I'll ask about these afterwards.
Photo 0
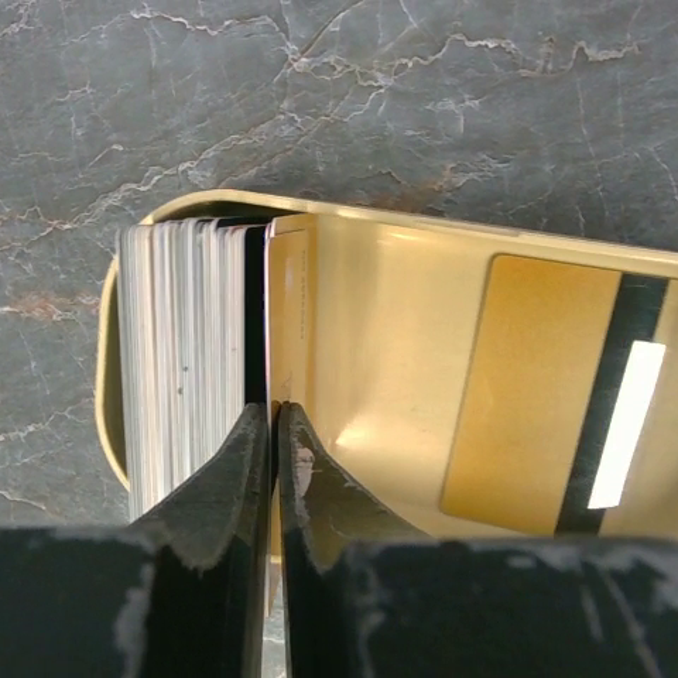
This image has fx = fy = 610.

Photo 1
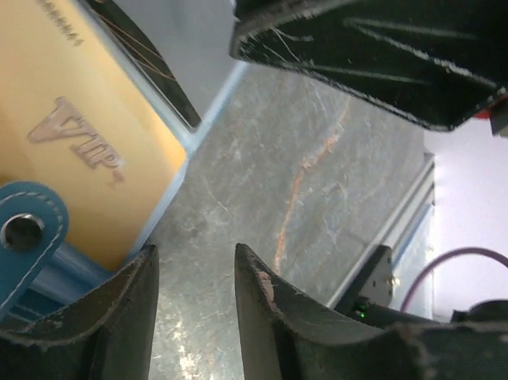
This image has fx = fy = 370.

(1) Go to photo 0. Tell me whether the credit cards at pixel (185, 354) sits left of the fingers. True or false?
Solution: True.
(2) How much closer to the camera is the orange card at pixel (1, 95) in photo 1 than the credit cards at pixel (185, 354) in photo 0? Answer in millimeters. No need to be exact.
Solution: 59
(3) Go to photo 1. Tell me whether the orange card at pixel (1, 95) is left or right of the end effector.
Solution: left
